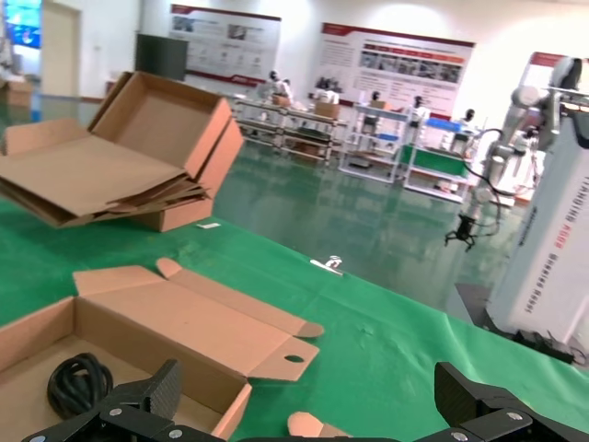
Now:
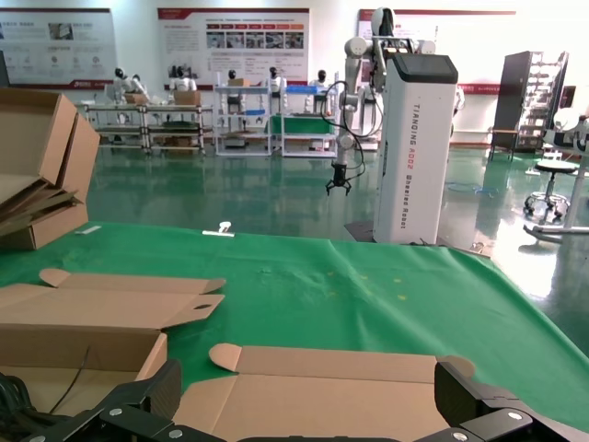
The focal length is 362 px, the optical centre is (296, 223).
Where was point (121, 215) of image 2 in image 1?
[238, 204]
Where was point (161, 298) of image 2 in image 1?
[255, 329]
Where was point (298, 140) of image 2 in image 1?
[425, 175]
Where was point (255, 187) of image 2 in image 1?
[367, 211]
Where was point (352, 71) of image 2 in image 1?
[512, 121]
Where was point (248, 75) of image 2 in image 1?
[391, 99]
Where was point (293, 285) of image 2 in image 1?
[394, 361]
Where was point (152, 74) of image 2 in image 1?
[301, 81]
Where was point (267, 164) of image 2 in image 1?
[385, 191]
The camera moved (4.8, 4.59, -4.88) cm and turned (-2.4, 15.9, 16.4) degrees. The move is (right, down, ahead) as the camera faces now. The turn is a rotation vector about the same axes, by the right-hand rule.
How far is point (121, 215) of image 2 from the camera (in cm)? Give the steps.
Match in image 1: (238, 204)
Lens distortion: small
With the camera's turn undone = (238, 204) rotated by (2.4, -15.9, -16.4) degrees = (123, 220)
Disparity in y = 220 − 215 = 5 px, too small to triangulate
Depth by eye ≈ 287.0 cm
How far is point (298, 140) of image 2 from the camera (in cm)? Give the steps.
Match in image 1: (425, 175)
Lens distortion: small
With the camera's turn undone = (425, 175) rotated by (2.4, -15.9, -16.4) degrees = (302, 143)
Disparity in x = 302 − 298 = 4 px, too small to triangulate
Depth by eye ≈ 525.7 cm
